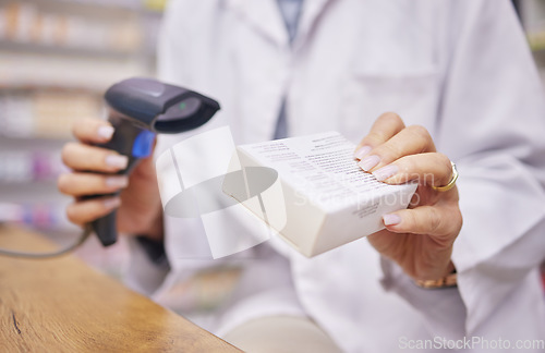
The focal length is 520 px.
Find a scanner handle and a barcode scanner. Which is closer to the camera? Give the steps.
Scanner handle: at (135, 153), depth ≈ 47.7 cm
Barcode scanner: at (145, 123), depth ≈ 40.9 cm
Depths: 40.9 < 47.7
Closer: barcode scanner
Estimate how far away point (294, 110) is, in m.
0.578
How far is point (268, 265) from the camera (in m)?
0.640
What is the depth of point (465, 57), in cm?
48.9
